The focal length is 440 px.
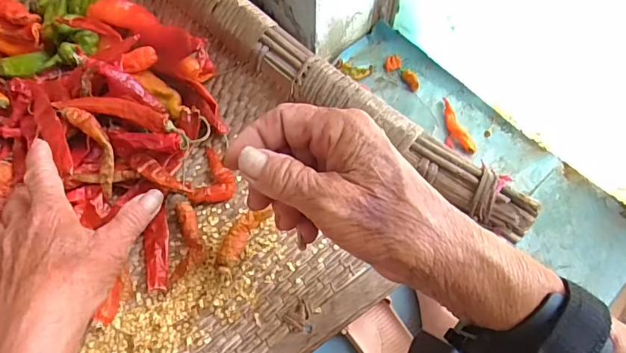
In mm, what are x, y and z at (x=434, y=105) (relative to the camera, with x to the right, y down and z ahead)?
(259, -152, 928)

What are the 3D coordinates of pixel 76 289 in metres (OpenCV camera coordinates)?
(-0.133, 0.064, 0.246)

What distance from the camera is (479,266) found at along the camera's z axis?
190 millimetres

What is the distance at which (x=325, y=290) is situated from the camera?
1.003 feet

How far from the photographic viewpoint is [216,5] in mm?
378

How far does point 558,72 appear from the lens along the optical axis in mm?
907

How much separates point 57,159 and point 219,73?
15.1cm

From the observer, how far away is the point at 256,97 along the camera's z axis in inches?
15.09

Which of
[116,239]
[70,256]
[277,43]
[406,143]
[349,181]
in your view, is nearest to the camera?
[349,181]

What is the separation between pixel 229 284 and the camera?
1.049 ft

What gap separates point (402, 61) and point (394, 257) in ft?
2.780

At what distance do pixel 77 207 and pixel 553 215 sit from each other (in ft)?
2.603

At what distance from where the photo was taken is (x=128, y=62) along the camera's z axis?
372 mm

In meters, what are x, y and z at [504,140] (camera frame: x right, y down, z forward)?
(0.389, -0.074, 0.885)

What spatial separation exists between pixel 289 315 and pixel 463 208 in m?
0.145

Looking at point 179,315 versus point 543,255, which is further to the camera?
point 543,255

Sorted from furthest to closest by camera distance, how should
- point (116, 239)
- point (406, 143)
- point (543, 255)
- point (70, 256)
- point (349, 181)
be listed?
1. point (543, 255)
2. point (406, 143)
3. point (116, 239)
4. point (70, 256)
5. point (349, 181)

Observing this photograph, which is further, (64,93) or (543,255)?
(543,255)

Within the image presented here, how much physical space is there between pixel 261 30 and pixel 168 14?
0.111 m

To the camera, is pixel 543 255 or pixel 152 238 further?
pixel 543 255

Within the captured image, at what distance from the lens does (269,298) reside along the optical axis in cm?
31.0

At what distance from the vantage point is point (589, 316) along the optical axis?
187 millimetres

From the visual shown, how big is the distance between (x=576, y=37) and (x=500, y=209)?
746 mm
